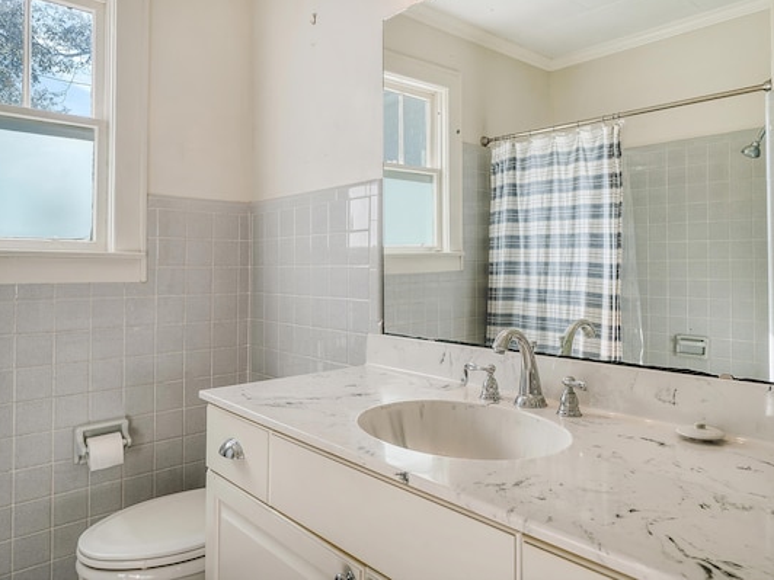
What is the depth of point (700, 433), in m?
0.888
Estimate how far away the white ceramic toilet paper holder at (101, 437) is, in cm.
176.6
